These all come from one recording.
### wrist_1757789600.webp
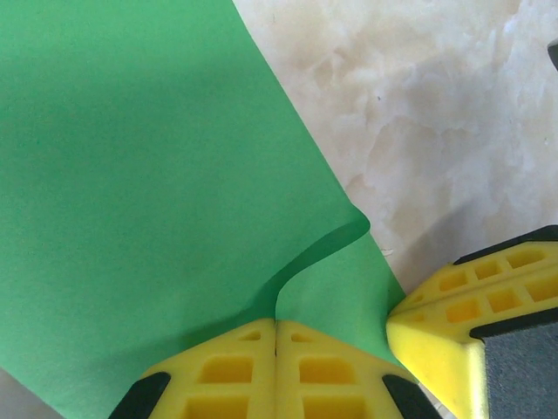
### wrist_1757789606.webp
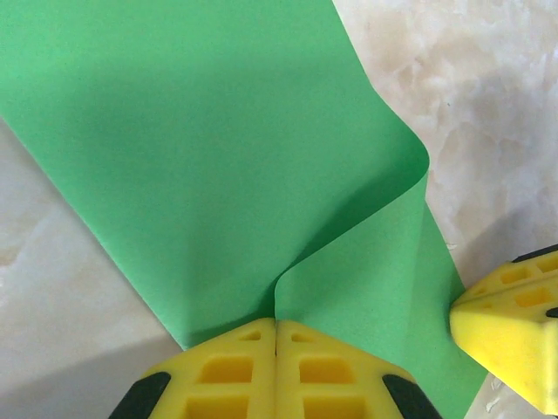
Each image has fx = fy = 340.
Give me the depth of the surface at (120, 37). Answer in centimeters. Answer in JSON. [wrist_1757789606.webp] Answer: {"result_cm": 7.8}
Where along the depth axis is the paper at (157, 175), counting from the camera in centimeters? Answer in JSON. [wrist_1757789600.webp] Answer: {"result_cm": 8.8}
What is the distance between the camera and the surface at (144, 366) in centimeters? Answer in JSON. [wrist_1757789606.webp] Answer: {"result_cm": 8.0}
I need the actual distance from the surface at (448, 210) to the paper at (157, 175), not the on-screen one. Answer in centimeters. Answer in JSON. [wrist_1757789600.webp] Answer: {"result_cm": 12.5}
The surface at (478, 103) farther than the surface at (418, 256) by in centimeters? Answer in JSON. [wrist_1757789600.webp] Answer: {"result_cm": 2.3}
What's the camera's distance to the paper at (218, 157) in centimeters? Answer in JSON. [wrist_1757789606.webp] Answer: {"result_cm": 8.9}
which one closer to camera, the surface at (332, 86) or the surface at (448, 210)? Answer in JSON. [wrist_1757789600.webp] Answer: {"result": "surface at (332, 86)"}
